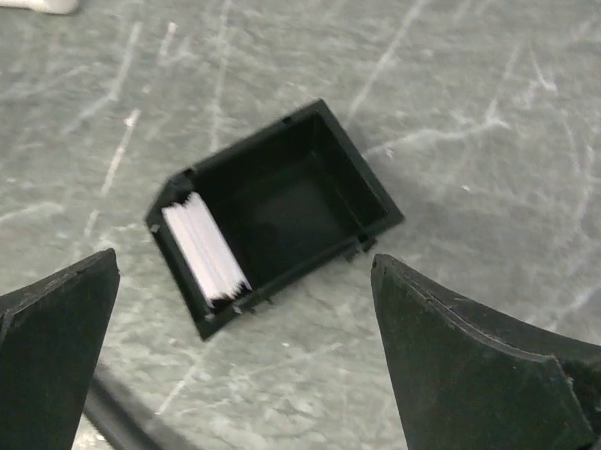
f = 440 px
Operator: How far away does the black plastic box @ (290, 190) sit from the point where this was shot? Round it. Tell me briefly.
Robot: Seen from the camera, the black plastic box @ (290, 190) lies at a depth of 41 centimeters.
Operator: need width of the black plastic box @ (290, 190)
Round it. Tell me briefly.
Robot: The physical width of the black plastic box @ (290, 190) comes out to 11 centimeters.
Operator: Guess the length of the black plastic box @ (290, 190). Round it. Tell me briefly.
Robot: In real life, the black plastic box @ (290, 190) is about 18 centimeters long.
